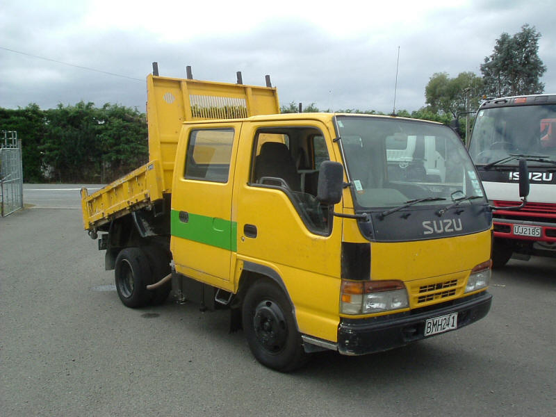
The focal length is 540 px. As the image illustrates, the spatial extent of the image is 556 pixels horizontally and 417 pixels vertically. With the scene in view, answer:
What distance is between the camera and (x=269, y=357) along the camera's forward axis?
457 centimetres

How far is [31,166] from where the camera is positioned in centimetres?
2911

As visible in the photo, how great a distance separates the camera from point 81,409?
3.91 m

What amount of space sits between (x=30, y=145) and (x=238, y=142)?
89.7ft

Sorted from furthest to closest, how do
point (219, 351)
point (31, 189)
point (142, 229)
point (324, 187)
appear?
point (31, 189) → point (142, 229) → point (219, 351) → point (324, 187)

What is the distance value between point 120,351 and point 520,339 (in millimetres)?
3938

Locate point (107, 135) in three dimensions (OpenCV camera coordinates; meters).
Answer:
(-9.17, -3.90, 29.06)

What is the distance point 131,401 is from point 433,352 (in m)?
2.76

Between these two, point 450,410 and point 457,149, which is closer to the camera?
point 450,410

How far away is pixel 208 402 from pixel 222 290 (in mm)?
1334

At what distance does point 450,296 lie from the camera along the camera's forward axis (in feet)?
14.2

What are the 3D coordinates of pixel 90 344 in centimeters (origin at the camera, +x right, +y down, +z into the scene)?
(-184, 133, 529)

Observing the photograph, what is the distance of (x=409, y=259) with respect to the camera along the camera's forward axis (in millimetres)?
3947

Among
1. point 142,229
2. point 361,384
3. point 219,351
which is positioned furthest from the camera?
point 142,229

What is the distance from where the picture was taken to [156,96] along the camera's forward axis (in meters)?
6.19

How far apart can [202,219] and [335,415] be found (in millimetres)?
2219

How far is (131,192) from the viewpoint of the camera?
642cm

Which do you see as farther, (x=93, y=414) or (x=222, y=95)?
(x=222, y=95)

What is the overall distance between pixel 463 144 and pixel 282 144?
1656 millimetres

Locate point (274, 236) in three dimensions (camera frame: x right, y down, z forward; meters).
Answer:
(-0.03, 0.23, 4.34)

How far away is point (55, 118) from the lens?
95.4ft

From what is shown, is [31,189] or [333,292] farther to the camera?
[31,189]

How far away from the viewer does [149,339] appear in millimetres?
5484
